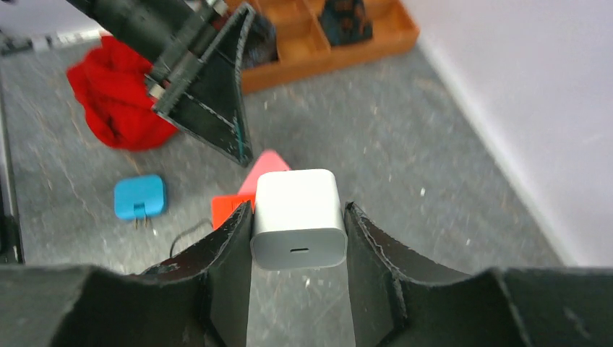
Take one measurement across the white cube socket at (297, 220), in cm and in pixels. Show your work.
Real span ≈ 4.8 cm
Opposite edges: (295, 171), (300, 268)
Span in pixels = sqrt((300 - 295)^2 + (268 - 171)^2) = 97 px
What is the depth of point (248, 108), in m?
0.514
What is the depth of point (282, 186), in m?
0.150
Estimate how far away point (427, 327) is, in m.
0.057
